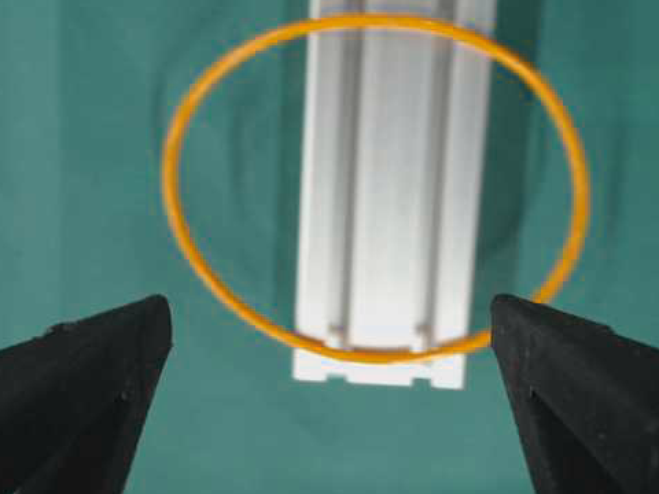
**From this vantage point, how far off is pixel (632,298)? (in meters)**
0.355

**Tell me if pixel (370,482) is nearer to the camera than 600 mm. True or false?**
True.

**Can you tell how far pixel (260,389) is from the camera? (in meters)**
0.360

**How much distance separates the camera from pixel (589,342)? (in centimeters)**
11.6

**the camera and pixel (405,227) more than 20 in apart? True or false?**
False.

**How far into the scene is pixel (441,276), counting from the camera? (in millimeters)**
317

